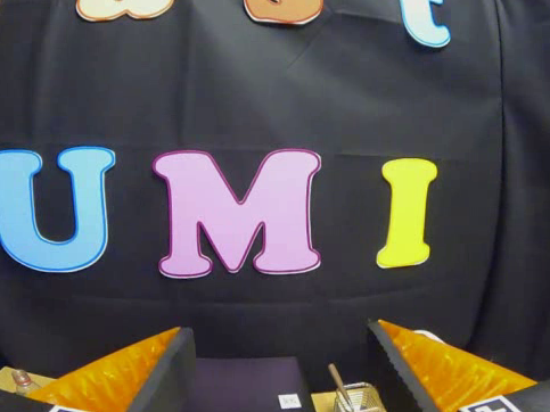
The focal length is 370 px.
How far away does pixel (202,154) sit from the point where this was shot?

About 77.3 cm

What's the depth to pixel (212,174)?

About 78.0 cm

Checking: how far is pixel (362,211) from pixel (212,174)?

About 35.7 cm

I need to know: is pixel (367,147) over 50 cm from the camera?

Yes

